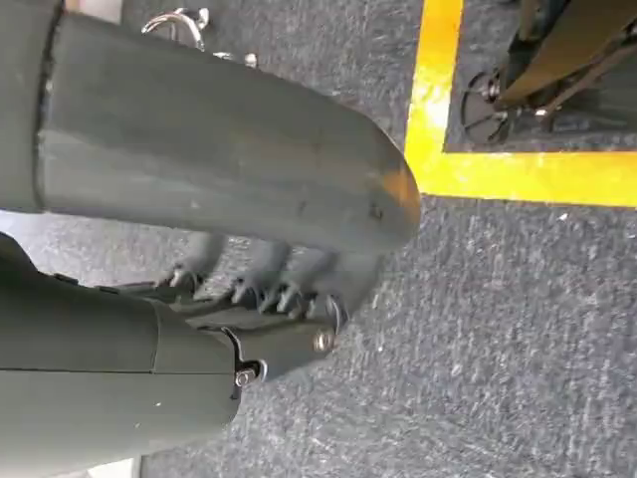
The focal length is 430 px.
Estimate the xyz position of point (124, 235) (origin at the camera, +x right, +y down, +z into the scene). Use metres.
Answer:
(-0.507, -0.009, 1.086)

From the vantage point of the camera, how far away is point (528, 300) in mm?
528

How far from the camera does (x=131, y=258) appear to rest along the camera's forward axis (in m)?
1.062

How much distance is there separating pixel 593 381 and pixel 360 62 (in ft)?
1.722

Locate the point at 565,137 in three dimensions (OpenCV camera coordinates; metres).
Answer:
(0.277, -0.114, 0.507)

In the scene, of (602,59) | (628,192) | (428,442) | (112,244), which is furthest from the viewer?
(112,244)

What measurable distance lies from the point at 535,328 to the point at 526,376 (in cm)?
6.0

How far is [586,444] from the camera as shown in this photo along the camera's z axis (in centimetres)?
48.9

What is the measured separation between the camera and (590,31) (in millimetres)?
291

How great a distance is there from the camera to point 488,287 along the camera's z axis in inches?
21.86

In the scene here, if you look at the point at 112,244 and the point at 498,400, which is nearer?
the point at 498,400

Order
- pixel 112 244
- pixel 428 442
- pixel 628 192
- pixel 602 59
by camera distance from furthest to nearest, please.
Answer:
pixel 112 244, pixel 428 442, pixel 628 192, pixel 602 59

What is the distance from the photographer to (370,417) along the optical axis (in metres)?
0.646

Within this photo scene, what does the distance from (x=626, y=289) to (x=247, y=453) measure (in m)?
0.660

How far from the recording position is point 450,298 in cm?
58.3

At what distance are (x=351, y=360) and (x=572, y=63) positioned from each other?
0.483m

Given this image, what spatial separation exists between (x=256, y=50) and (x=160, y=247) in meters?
0.491

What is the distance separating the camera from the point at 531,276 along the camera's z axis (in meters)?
0.525

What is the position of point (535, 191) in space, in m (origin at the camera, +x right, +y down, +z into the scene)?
(0.254, -0.056, 0.526)

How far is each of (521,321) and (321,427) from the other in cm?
35.6

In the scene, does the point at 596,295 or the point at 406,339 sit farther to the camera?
the point at 406,339

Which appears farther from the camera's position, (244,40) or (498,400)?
(244,40)

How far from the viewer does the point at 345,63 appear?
692 millimetres
